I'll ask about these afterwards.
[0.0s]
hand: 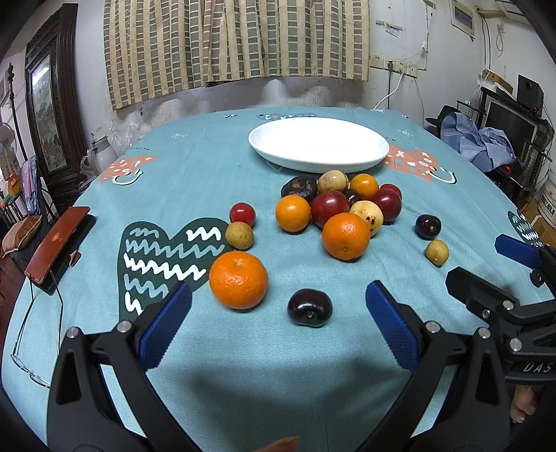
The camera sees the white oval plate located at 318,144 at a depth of 394 millimetres.
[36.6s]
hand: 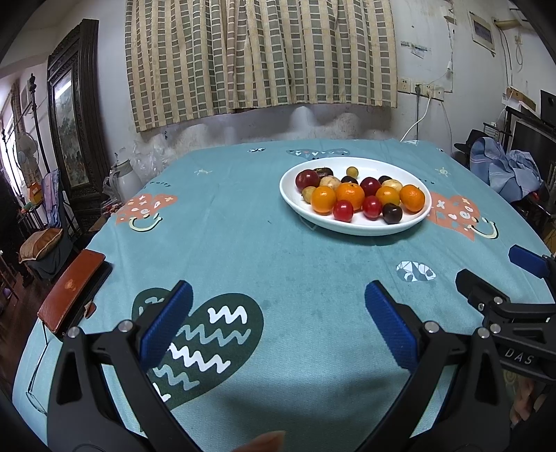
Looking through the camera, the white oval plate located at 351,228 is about 237 millimetres away.
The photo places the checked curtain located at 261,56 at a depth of 724 millimetres.
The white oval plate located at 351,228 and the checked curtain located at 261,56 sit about 887 millimetres from each other.
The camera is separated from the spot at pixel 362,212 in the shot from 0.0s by 201 millimetres.
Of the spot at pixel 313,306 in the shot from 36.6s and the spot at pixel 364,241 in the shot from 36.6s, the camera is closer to the spot at pixel 313,306 in the shot from 36.6s.
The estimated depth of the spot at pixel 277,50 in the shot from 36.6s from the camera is 740 millimetres.
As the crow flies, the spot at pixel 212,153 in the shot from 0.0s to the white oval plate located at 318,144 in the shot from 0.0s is 207 millimetres.
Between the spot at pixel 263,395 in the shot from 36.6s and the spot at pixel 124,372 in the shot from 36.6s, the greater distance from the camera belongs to the spot at pixel 263,395 in the shot from 36.6s.
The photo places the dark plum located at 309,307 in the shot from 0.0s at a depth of 140 millimetres.
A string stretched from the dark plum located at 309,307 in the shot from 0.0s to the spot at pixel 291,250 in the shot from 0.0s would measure 74 millimetres.
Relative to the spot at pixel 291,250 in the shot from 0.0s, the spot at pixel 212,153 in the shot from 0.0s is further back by 181 millimetres.
